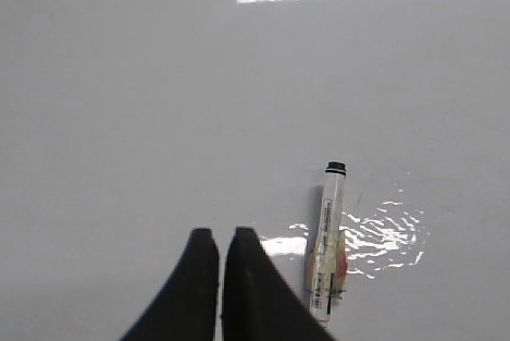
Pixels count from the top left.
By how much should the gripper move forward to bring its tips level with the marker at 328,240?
The marker at 328,240: 0.232m.
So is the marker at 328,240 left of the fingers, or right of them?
From what I can see, right.
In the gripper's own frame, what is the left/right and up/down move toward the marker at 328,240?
Shift 0.080m to the right and 0.148m down.
